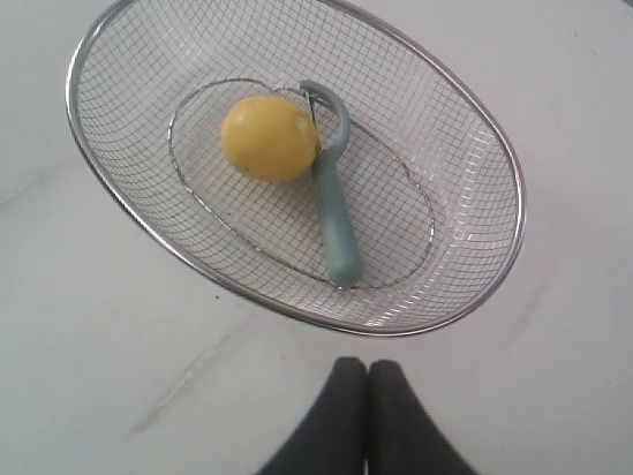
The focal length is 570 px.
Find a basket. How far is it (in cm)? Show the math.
Position in the image: (507, 173)
Edges: (88, 33), (508, 269)
Size in the image = sqrt((508 - 88)^2 + (269 - 33)^2) = 482 px
True size: about 31.9 cm
Depth = focal length * true size / size in the image = 570 * 31.9 / 482 = 37.7 cm
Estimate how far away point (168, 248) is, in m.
0.29
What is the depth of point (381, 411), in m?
0.09
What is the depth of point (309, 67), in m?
0.44
